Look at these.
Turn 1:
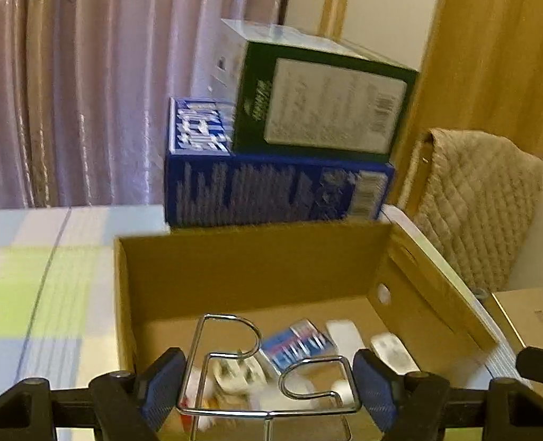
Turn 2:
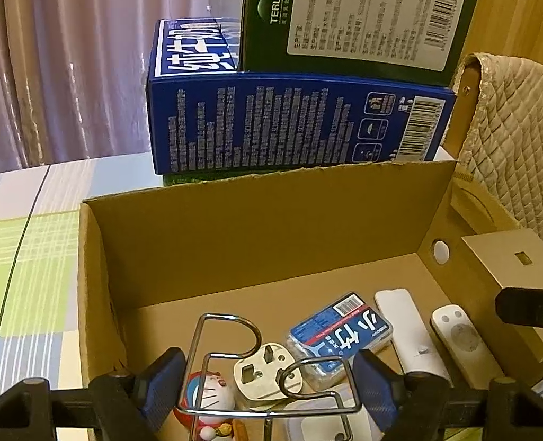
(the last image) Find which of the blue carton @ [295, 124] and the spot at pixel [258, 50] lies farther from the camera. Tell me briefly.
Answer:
the blue carton @ [295, 124]
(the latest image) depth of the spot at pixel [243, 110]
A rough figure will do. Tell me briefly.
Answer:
311 mm.
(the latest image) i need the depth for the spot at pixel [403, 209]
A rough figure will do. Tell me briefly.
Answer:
Estimated at 371 mm.
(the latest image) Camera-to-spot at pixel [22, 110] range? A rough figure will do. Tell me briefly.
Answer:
That's 1101 mm.
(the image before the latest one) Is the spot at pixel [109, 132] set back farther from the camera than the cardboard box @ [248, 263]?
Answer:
yes
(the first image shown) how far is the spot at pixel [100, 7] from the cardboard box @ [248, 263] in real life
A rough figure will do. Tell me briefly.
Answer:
approx 1151 mm
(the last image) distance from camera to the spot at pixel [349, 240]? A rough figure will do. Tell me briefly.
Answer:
377 mm.
